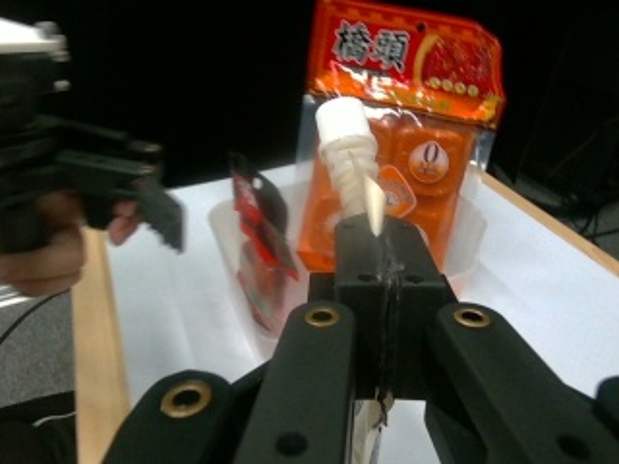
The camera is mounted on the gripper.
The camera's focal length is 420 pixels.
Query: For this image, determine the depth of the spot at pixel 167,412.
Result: The depth is 0.056 meters.
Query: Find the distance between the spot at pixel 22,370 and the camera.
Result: Estimated at 1.121 meters.
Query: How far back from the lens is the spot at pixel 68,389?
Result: 1.078 meters, roughly.
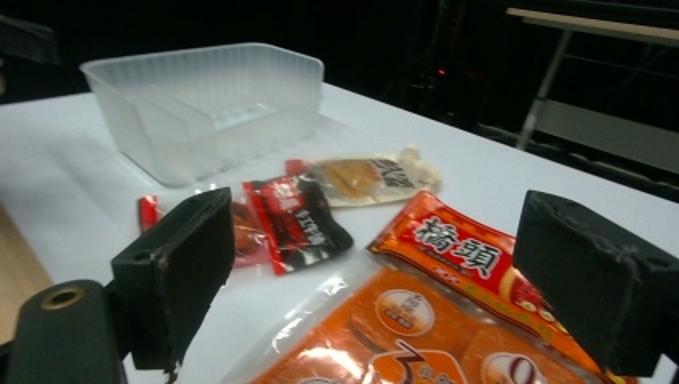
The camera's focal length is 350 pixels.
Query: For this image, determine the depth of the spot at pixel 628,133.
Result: The depth is 1.432 meters.
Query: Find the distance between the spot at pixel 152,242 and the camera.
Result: Estimated at 0.066 meters.
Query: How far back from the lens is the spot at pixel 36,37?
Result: 0.245 meters, roughly.
